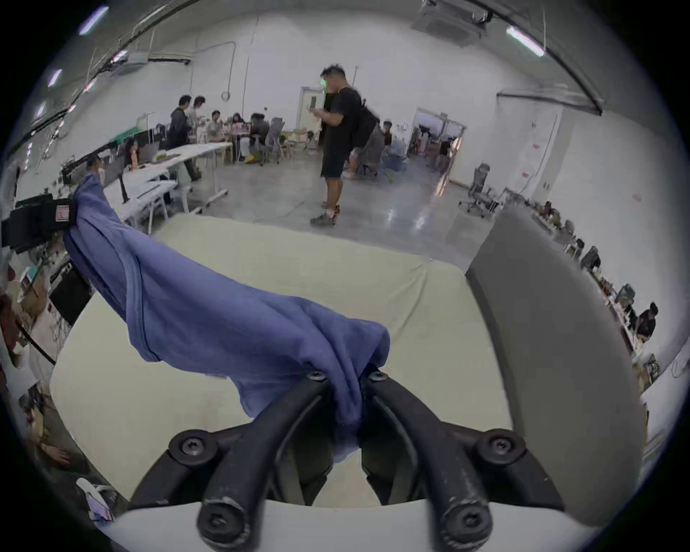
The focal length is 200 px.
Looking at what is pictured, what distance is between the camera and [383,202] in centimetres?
309.9

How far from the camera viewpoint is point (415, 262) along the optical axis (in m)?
1.094

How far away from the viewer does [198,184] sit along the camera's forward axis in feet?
8.961

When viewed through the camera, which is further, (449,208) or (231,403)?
(449,208)

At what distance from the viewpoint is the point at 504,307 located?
28.80 inches

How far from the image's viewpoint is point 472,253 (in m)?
2.456

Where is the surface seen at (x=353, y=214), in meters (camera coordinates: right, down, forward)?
(0.105, -0.792, 2.559)

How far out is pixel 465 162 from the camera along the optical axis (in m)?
5.310

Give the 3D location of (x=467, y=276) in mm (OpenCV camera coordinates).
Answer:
(723, 2, 1075)

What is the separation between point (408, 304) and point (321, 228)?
1557 millimetres

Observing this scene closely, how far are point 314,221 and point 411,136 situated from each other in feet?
17.330

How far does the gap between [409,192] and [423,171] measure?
3.156m

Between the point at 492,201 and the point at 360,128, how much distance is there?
3997 mm

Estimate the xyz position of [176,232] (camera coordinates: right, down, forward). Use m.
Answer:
(-1.016, -0.263, 0.947)

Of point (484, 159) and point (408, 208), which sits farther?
point (484, 159)

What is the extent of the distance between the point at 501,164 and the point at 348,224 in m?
6.746

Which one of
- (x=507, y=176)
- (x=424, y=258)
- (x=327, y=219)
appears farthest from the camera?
(x=507, y=176)

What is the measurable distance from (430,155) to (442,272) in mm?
6548

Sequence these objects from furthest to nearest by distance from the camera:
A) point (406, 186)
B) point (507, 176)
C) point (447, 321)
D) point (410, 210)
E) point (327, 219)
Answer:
1. point (507, 176)
2. point (406, 186)
3. point (410, 210)
4. point (327, 219)
5. point (447, 321)

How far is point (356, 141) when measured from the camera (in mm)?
1645

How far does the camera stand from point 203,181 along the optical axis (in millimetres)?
2856

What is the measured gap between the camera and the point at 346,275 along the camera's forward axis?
0.921 metres

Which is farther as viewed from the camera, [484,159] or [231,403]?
[484,159]
